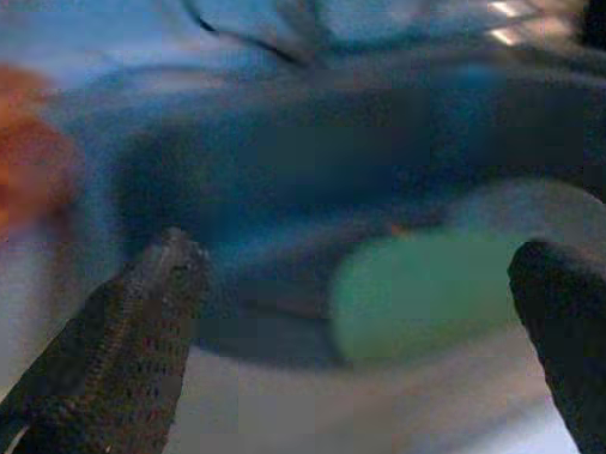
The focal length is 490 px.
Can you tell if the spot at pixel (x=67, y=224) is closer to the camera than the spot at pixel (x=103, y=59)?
Yes
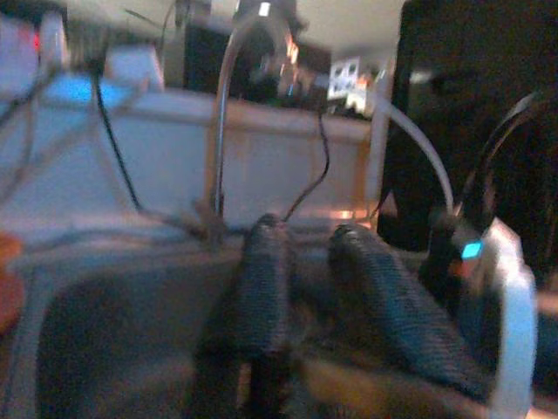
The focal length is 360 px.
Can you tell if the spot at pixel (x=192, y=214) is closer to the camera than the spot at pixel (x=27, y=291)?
No
